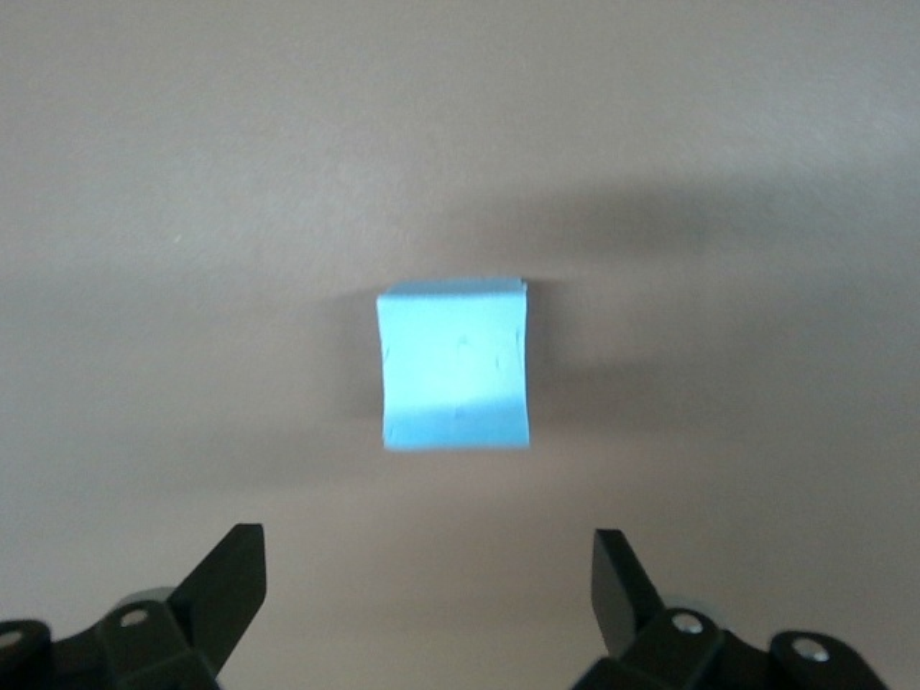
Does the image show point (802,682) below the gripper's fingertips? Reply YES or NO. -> YES
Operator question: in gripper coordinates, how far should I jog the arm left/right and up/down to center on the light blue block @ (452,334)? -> right: 0.2 inches / up: 2.5 inches
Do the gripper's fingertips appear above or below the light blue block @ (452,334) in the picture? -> below
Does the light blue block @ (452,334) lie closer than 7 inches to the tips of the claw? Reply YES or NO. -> YES
